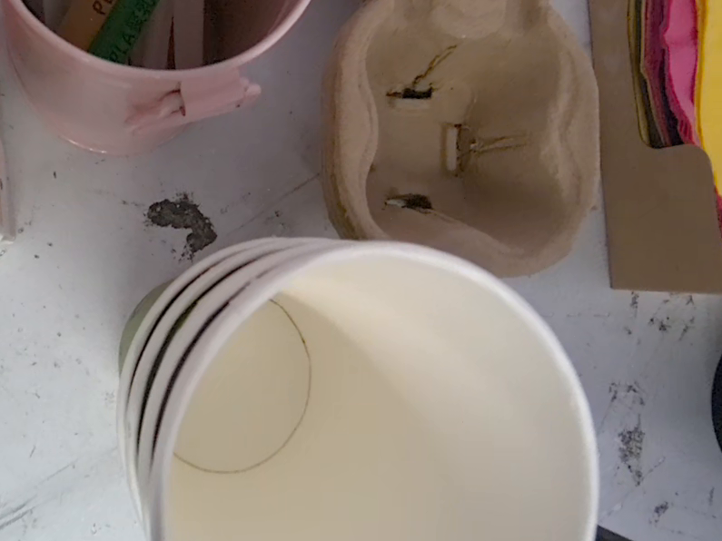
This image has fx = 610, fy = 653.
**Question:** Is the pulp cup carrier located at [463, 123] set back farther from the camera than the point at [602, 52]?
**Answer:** No.

